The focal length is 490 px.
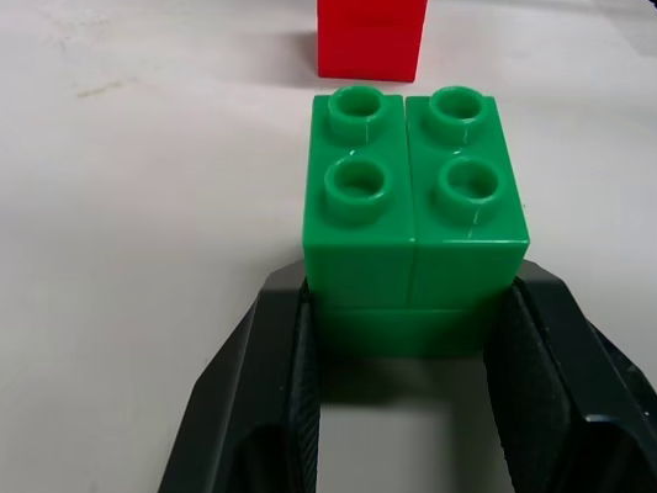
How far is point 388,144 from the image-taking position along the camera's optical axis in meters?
0.08

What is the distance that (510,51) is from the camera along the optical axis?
0.538 ft

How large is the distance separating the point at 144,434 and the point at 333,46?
11.4 cm

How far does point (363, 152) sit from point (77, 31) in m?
0.13

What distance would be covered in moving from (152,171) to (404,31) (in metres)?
0.08

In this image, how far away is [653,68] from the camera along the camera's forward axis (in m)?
0.16

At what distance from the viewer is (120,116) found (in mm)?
137

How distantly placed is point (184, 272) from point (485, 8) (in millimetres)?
156

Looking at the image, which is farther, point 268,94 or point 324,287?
point 268,94

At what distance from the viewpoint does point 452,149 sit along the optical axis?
0.08 metres

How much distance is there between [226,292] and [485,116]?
0.06m

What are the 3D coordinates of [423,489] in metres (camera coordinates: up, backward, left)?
(-0.038, -0.075, -0.015)

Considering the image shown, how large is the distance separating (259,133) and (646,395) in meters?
0.11

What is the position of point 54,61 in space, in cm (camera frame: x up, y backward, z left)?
(5.8, -15.3, 8.4)

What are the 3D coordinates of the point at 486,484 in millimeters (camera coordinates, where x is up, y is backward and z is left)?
(-38, -75, -25)

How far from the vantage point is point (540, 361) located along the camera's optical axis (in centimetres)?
6.6

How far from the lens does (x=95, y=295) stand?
9.9 cm

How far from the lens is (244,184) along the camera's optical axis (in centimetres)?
12.0

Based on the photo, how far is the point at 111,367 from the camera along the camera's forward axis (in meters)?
0.09

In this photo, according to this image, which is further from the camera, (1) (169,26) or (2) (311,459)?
(1) (169,26)

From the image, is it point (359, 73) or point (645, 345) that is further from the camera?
point (359, 73)
